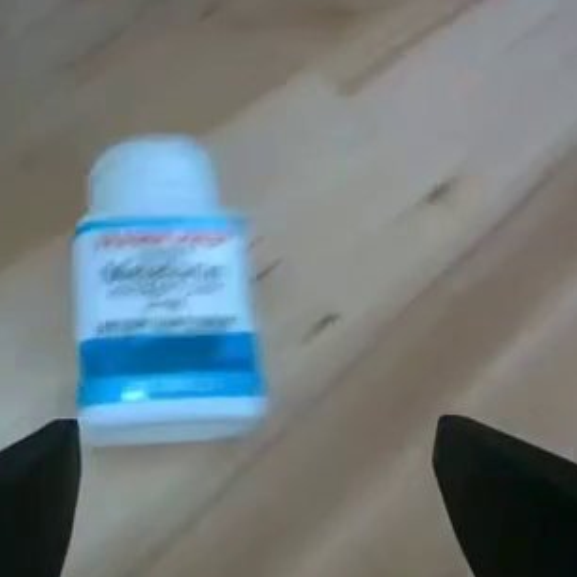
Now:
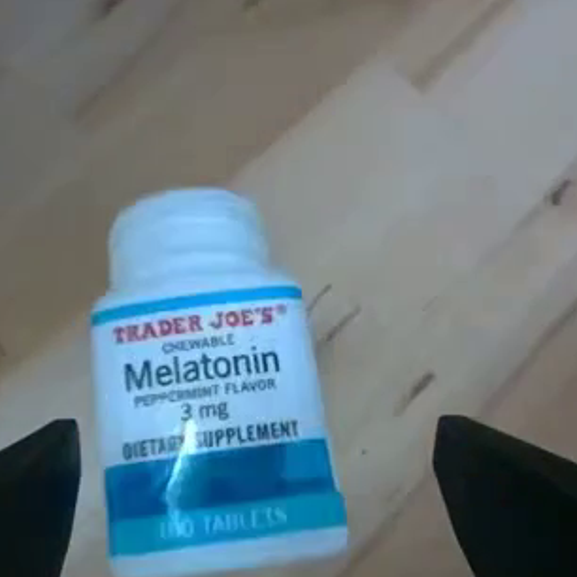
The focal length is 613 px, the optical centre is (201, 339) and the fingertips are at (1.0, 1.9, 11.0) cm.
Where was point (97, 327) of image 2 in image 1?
[80, 236]
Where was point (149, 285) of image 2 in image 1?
[125, 209]
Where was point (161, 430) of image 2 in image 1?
[128, 315]
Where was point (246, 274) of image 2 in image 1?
[202, 208]
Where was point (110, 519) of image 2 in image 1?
[81, 378]
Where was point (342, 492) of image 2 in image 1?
[262, 378]
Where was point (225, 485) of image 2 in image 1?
[174, 359]
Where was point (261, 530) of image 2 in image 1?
[198, 393]
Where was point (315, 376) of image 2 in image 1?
[249, 290]
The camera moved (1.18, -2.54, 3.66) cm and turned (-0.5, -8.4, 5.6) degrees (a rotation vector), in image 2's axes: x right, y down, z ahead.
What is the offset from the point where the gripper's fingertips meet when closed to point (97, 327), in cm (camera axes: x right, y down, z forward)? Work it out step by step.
In image 1: (80, 236)
Lens distortion: small
With the camera's turn undone = (80, 236) rotated by (0.5, 8.4, -5.6) degrees = (162, 240)
Disparity in y = 240 − 327 = -87 px
Pixels from centre = 240 − 339 = -99 px
Depth = (focal length × move down − pixels from centre × move ahead) ÷ disparity = (613 × (-2.54) − (-99) × 3.66) ÷ (-87) = (-1557.02 − (-362.34)) ÷ (-87) = -1194.68 ÷ (-87) = 13.7 cm
Right of the camera = (x − centre x) × depth ÷ focal length = (97 − 201) × 13.7 ÷ 613 = -2.3 cm
Down from the camera = (y − centre y) × depth ÷ focal length = (327 − 339) × 13.7 ÷ 613 = -0.3 cm
From the fingertips = (right, down, depth) − fingertips = (-2.3, -0.3, 13.7) − (1.0, 1.9, 11.0) = (-3.3, -2.2, 2.7) cm
If I closed now, would that point be between the fingertips? no
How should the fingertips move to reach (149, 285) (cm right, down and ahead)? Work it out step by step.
In image 1: (125, 209)
Lens distortion: small
With the camera's turn undone = (125, 209) rotated by (0.5, 8.4, -5.6) degrees = (203, 208)
Disparity in y = 208 − 285 = -77 px
Pixels from centre = 208 − 339 = -131 px
Depth = (focal length × move down − pixels from centre × move ahead) ÷ disparity = (613 × (-2.54) − (-131) × 3.66) ÷ (-77) = (-1557.02 − (-479.46)) ÷ (-77) = -1077.56 ÷ (-77) = 14.0 cm
Right of the camera = (x − centre x) × depth ÷ focal length = (149 − 201) × 14.0 ÷ 613 = -1.2 cm
Down from the camera = (y − centre y) × depth ÷ focal length = (285 − 339) × 14.0 ÷ 613 = -1.2 cm
From the fingertips = (right, down, depth) − fingertips = (-1.2, -1.2, 14.0) − (1.0, 1.9, 11.0) = (-2.2, -3.1, 3.0) cm
If I closed now, would that point be between the fingertips? no
